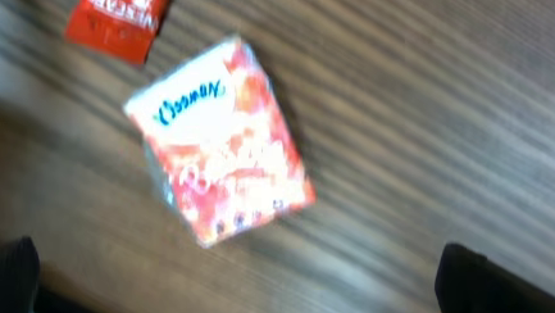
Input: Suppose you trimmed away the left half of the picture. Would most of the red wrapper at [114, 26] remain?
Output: no
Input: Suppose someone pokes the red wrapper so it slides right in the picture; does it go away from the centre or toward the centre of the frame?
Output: toward the centre
